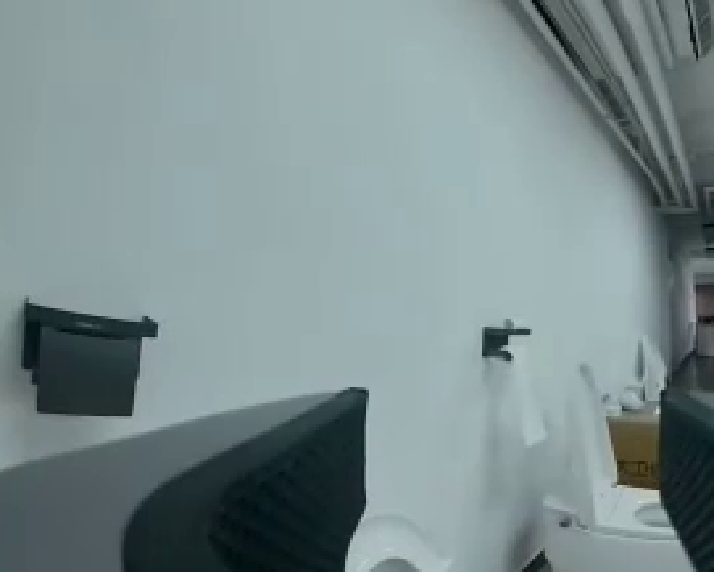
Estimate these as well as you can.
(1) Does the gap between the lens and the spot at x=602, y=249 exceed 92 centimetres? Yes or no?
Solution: yes
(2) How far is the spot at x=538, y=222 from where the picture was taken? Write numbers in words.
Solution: one hundred fifty-four centimetres
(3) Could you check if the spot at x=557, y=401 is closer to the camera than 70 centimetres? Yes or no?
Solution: no
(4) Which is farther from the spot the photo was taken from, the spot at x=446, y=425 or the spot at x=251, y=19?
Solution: the spot at x=446, y=425
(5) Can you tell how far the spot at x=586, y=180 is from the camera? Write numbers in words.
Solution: one hundred ninety-seven centimetres
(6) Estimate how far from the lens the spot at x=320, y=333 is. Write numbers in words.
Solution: eighty-eight centimetres
